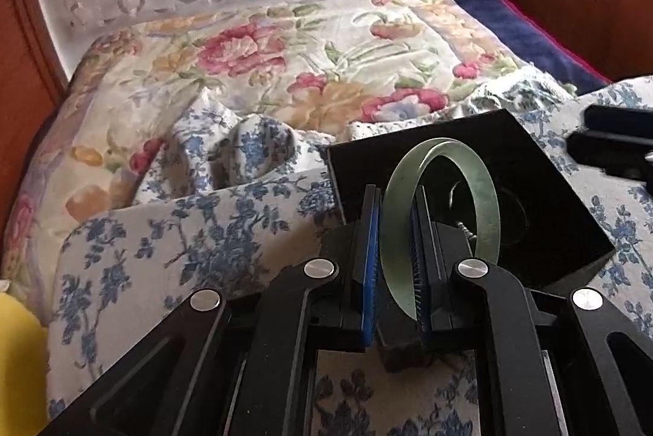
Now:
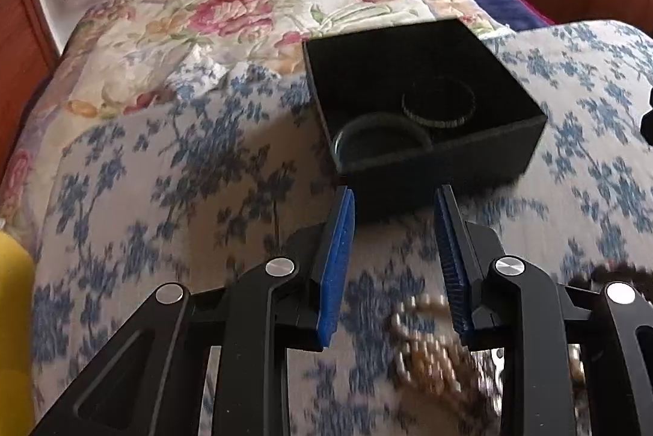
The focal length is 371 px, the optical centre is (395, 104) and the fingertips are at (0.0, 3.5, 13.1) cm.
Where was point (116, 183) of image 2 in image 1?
[122, 296]
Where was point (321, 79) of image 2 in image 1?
[344, 183]
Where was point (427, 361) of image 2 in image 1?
out of view
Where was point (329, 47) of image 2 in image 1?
[358, 150]
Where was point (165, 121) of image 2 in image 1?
[170, 224]
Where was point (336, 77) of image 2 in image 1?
[362, 179]
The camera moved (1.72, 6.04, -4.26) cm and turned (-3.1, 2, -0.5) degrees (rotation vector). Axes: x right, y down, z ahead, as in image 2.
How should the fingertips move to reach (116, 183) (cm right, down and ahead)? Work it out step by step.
Match in image 1: (122, 296)
Lens distortion: too large to triangulate
Depth by eye ≈ 22.0 cm
Right of the camera ≈ -21.3 cm
Down from the camera ≈ 6.1 cm
Offset = (right, down, depth) - fingertips = (-21.3, 6.1, 22.0) - (0.0, 3.5, 13.1) = (-21.3, 2.6, 8.9) cm
Between the fingers? no
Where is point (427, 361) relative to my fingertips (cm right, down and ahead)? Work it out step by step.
Match in image 1: out of view, so can't triangulate
Depth by eye ≈ 14.8 cm
Right of the camera ≈ 1.6 cm
Down from the camera ≈ 12.4 cm
Offset = (right, down, depth) - fingertips = (1.6, 12.4, 14.8) - (0.0, 3.5, 13.1) = (1.6, 8.9, 1.7) cm
Between the fingers? no
